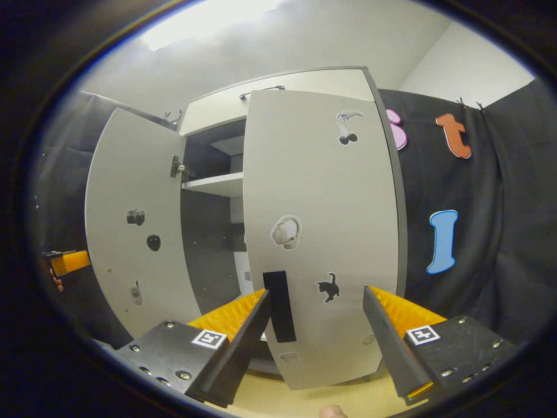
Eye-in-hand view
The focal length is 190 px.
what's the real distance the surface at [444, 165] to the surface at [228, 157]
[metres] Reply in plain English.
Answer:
The Euclidean distance from the surface at [444, 165] to the surface at [228, 157] measures 0.870 metres.
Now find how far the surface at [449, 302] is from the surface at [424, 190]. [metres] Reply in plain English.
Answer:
The direct distance between the surface at [424, 190] and the surface at [449, 302] works out to 0.659 metres.
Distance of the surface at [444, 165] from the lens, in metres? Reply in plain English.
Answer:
The surface at [444, 165] is at a depth of 0.516 metres.
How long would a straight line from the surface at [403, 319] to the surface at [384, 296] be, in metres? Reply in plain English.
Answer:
The real-world distance between the surface at [403, 319] and the surface at [384, 296] is approximately 0.036 metres.
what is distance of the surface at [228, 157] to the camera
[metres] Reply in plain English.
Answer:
Looking through the camera, the surface at [228, 157] is about 0.652 metres away.
